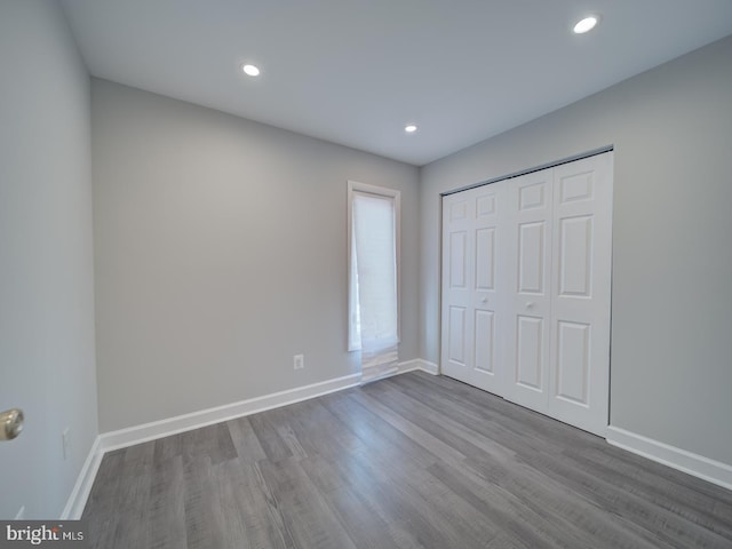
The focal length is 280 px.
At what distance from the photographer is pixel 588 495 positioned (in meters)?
1.57

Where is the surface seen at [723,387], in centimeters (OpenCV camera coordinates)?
(205, 65, 163)

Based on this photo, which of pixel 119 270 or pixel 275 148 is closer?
pixel 119 270

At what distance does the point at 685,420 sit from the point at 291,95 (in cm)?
341

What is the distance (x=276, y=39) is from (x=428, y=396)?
305 centimetres

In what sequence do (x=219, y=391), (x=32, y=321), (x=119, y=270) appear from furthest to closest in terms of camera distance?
(x=219, y=391) → (x=119, y=270) → (x=32, y=321)

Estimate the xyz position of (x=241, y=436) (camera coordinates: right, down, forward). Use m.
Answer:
(-0.94, 1.22, 2.14)

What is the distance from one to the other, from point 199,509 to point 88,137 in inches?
93.0

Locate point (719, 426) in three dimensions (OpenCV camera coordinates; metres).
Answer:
(2.04, 0.87, 1.64)

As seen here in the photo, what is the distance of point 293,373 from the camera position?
271 cm

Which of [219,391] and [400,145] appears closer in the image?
[219,391]

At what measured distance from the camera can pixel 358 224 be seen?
3.09 metres

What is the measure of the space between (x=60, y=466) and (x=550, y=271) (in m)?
3.30

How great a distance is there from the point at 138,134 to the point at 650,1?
123 inches

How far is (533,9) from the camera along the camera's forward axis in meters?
1.43

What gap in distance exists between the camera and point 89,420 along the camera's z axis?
1.76 metres

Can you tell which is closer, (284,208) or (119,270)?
(119,270)

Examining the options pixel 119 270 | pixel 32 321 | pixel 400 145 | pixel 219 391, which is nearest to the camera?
pixel 32 321

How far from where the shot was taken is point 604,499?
1.54 meters

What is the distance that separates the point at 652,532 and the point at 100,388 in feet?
10.7

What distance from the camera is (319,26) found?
155cm

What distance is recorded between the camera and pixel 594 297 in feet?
7.10

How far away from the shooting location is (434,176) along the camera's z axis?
344 centimetres
